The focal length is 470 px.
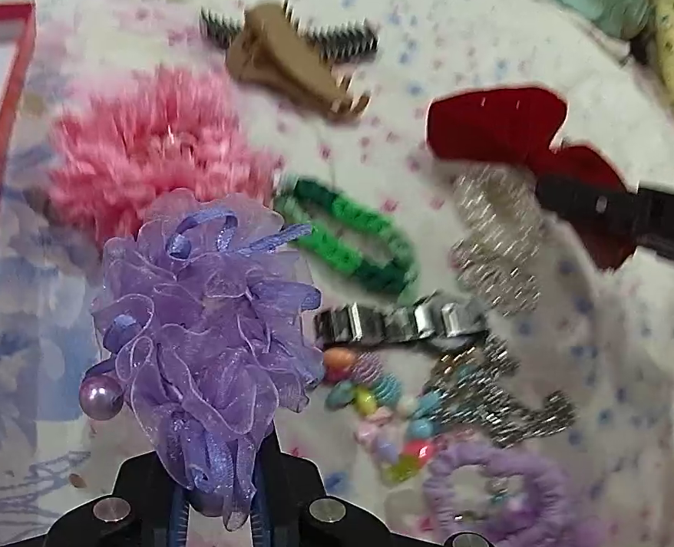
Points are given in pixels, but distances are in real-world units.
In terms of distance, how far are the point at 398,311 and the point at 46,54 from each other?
0.238 meters

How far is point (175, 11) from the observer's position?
11.26 inches

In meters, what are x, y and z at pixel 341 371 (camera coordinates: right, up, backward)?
(0.002, -0.040, -0.191)

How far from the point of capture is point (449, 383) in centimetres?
20.6

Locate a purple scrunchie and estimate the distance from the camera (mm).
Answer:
(506, 499), 158 mm

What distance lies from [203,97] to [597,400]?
9.44 inches

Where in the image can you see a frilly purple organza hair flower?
[206,322]

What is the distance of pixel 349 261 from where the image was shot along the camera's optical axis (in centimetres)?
21.9

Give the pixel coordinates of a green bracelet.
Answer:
(350,231)

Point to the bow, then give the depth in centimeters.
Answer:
(500, 123), 24.6 centimeters

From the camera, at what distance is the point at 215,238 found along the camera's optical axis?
0.376ft

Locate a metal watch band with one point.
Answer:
(400, 322)

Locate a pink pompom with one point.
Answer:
(154,147)

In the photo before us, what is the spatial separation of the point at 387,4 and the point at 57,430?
1.367ft

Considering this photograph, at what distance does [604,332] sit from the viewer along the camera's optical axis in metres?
0.239

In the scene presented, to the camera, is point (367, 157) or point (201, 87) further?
point (367, 157)

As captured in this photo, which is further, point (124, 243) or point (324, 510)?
point (124, 243)

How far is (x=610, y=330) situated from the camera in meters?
0.242

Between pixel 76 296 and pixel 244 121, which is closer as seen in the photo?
pixel 76 296

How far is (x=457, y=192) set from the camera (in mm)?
265

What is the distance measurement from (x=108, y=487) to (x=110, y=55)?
230 millimetres

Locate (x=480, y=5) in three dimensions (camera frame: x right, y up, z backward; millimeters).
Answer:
(188, 309, -479)

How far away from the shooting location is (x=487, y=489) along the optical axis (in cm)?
18.4
